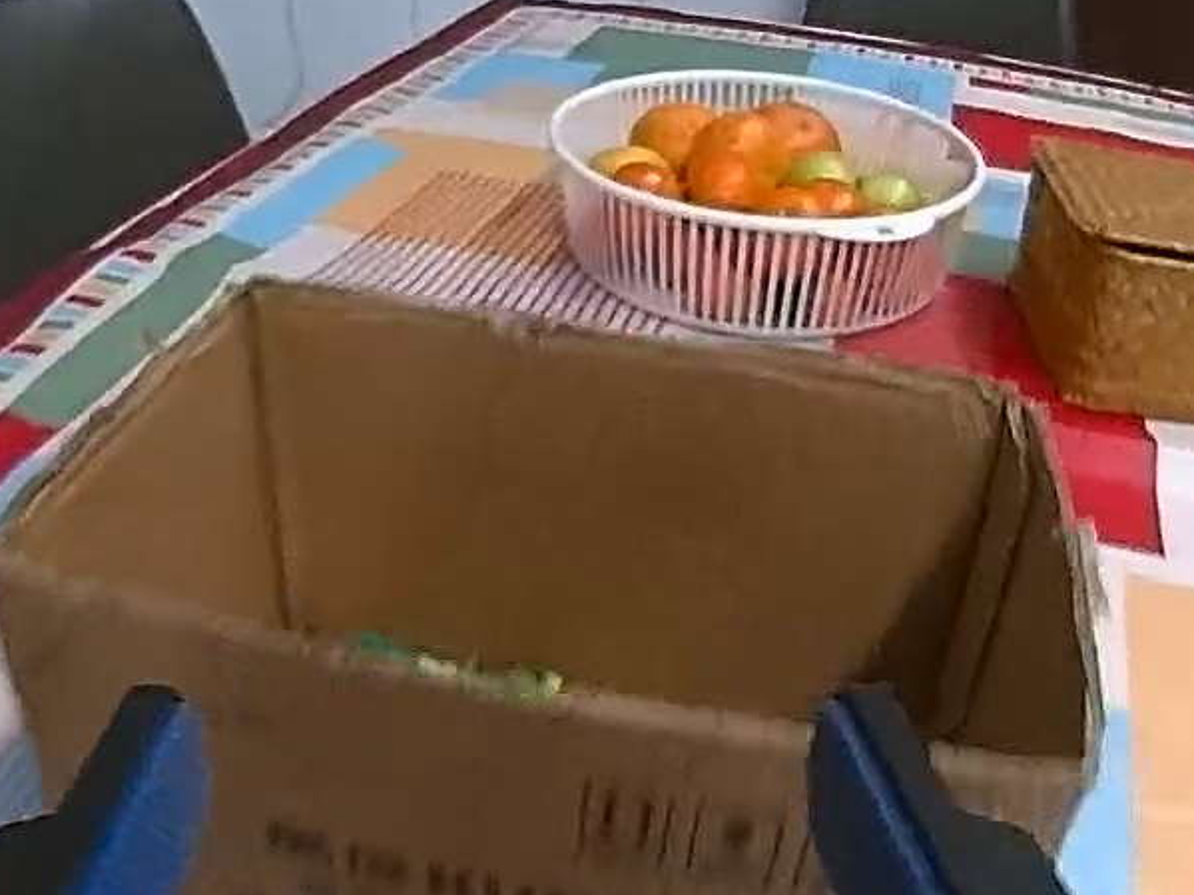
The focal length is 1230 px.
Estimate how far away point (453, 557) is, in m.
0.39
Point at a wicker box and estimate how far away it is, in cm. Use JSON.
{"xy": [1191, 294], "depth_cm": 53.7}
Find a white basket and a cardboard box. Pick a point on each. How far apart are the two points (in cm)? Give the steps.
White basket: pixel (704, 268), depth ≈ 62.5 cm
Cardboard box: pixel (571, 888), depth ≈ 23.7 cm
Difference across the image ≈ 18.3 cm
Depth difference = 62.5 - 23.7 = 38.8 cm
Distance = sqrt(difference across the image^2 + depth difference^2) = sqrt(18.3^2 + 38.8^2) = 42.9 cm
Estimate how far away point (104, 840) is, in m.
0.10
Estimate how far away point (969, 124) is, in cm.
97.2
